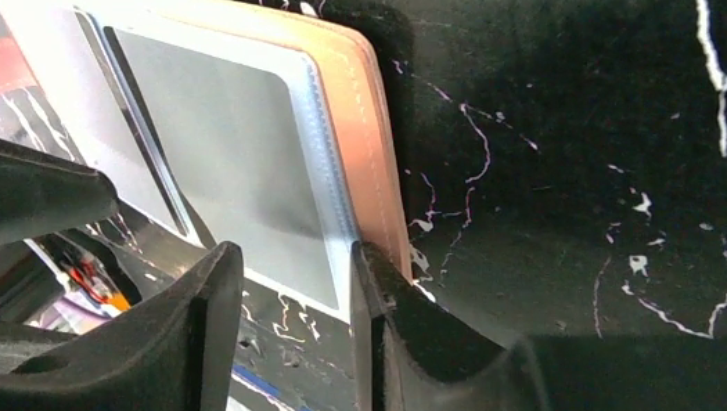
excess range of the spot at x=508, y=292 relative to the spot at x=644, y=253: 3 centimetres
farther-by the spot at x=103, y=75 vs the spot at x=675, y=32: 9 centimetres
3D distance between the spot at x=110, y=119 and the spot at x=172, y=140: 3 centimetres
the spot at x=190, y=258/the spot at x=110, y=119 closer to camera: The spot at x=110, y=119
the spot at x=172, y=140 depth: 16 centimetres
